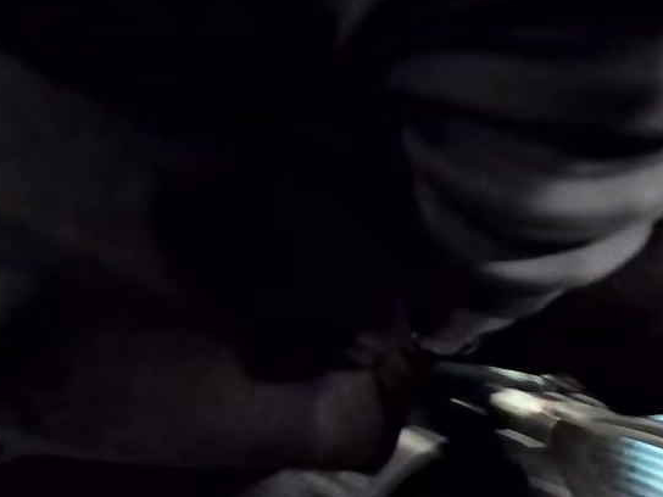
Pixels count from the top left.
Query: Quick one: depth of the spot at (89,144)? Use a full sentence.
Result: Along the camera's viewing axis, the spot at (89,144) is 0.066 m out.
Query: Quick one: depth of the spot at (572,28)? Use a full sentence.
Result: Along the camera's viewing axis, the spot at (572,28) is 0.041 m out.
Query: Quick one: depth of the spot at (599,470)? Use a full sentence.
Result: Along the camera's viewing axis, the spot at (599,470) is 0.114 m out.
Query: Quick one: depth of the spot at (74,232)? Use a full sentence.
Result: Along the camera's viewing axis, the spot at (74,232) is 0.065 m out.
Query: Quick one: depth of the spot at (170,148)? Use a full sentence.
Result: Along the camera's viewing axis, the spot at (170,148) is 0.071 m out.
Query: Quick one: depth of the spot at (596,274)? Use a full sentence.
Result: Along the camera's viewing axis, the spot at (596,274) is 0.061 m out.
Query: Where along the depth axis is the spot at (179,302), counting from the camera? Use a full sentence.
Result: The distance from the camera to the spot at (179,302) is 0.073 m.
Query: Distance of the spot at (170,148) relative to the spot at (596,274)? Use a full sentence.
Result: The distance of the spot at (596,274) from the spot at (170,148) is about 0.076 m.
